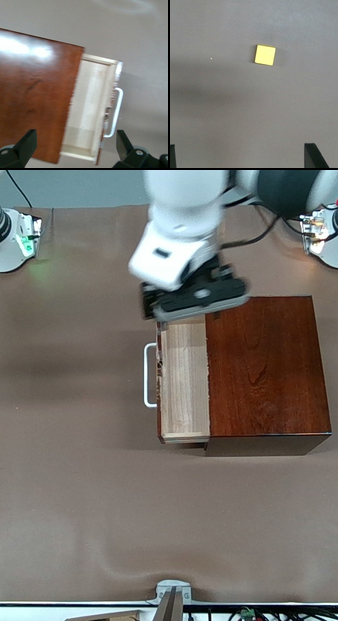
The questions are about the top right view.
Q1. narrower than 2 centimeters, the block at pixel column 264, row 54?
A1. no

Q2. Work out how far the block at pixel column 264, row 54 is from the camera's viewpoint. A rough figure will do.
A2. about 60 centimeters

